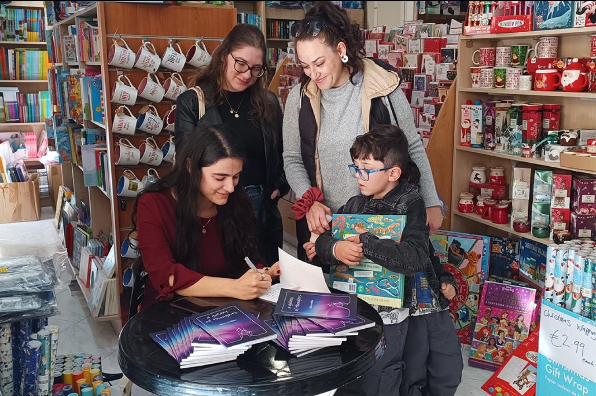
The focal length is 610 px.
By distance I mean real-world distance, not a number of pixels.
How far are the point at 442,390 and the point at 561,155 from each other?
1.22 m

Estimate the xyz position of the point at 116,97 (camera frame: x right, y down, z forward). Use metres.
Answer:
(-0.88, -0.49, 2.95)

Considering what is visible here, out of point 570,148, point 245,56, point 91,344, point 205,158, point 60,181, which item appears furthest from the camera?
point 60,181

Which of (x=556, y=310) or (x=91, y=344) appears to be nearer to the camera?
(x=556, y=310)

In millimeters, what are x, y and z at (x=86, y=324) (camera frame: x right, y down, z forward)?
(-1233, 742, 3535)

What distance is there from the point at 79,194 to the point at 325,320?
3.15 meters

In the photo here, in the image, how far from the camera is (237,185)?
2180 millimetres

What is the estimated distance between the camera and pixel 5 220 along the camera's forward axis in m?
6.11

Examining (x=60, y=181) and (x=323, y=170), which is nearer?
(x=323, y=170)

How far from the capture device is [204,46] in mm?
3199

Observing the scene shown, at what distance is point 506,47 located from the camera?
314 cm

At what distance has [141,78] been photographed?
10.3 feet

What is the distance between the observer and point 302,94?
228 centimetres

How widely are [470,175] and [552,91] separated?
2.67 ft

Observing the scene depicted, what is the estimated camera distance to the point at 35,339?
1686mm

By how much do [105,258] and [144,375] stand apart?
225 cm

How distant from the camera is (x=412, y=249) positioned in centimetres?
187

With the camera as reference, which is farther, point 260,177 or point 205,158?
point 260,177

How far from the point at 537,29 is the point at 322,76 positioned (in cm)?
139

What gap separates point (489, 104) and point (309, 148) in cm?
147

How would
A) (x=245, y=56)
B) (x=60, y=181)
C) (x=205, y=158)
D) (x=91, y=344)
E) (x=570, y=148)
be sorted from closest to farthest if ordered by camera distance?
(x=205, y=158), (x=245, y=56), (x=570, y=148), (x=91, y=344), (x=60, y=181)

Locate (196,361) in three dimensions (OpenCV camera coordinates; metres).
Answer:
(-0.23, 0.37, 1.37)

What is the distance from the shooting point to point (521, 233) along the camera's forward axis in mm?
3066
